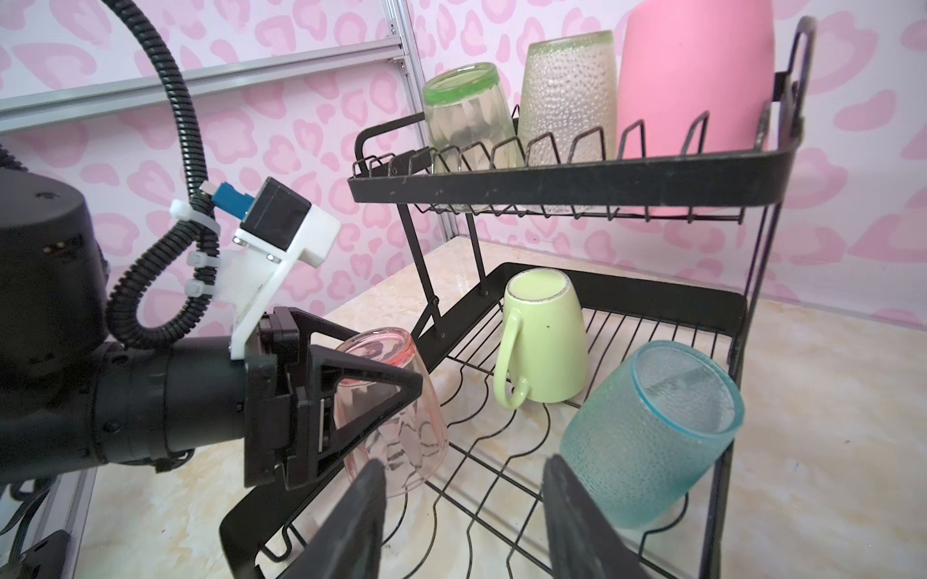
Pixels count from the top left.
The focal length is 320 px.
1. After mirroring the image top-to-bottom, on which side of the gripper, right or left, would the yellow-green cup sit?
Right.
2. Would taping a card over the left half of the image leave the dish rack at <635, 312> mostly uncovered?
Yes.
